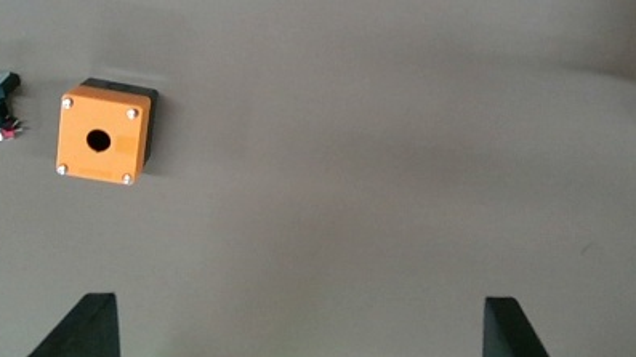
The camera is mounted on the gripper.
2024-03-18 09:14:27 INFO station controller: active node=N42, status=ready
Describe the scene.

An orange and black box with a round hole in its face lies on a plain grey surface, toward the upper left. Part of a small dark object with a red or pink bit shows at the left edge. Two dark gripper fingers poke in at the bottom.

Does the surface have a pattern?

No, it's a mostly plain grey with some soft, blurry shading.

How far is the box at column 106, row 133 displaced sideways from the gripper fingers, in inches? No need to be exact. Just the number. Use signs: + is right.

-8

Along the approach axis only, how far from the fingertips to the box at column 106, row 133, in inches? No need to be exact. Just the number.

16

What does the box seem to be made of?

It seems to be made of plastic, with metal-looking screws in its corners.

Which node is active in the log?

The active node is N42.

